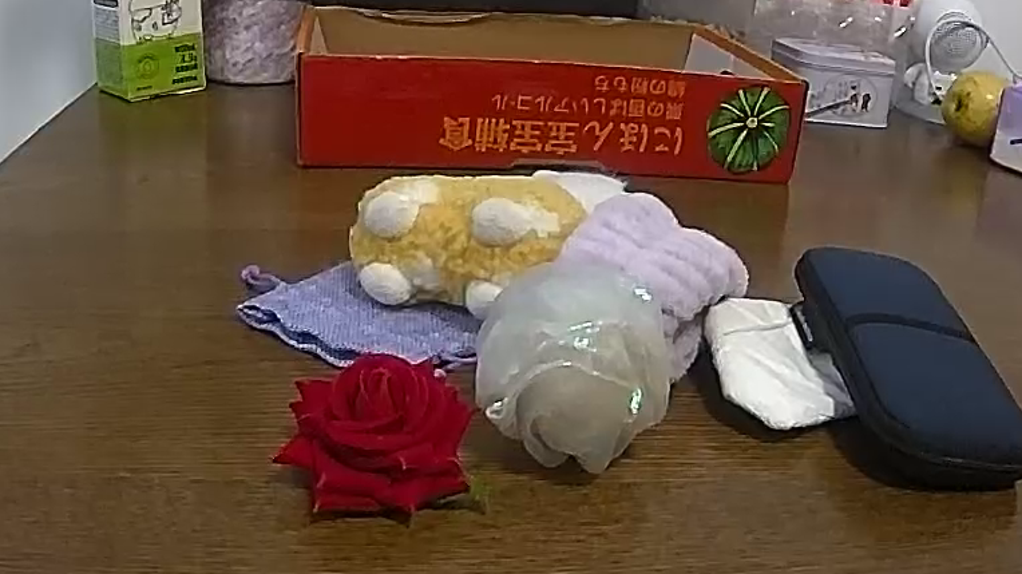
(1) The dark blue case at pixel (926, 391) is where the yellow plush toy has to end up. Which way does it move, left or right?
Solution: right
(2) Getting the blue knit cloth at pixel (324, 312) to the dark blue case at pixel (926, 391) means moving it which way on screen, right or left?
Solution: right
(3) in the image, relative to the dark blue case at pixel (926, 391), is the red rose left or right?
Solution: left
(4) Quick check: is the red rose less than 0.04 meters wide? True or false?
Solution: false
